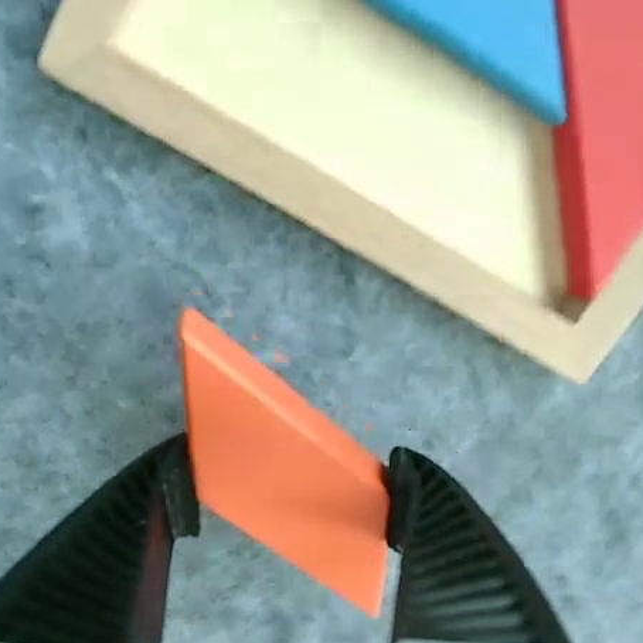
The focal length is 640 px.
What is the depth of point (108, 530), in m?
0.096
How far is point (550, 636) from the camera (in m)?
0.078
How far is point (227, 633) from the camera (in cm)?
15.5
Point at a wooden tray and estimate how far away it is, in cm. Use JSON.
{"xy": [313, 102], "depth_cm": 11.6}
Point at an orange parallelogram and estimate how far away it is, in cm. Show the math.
Pixel: (282, 473)
Edge pixels: (232, 523), (320, 414)
Size in pixels = sqrt((320 - 232)^2 + (523 - 414)^2) = 140 px
Real size: about 2.8 cm
Depth = focal length * real size / size in pixels = 640 * 2.8 / 140 = 12.8 cm
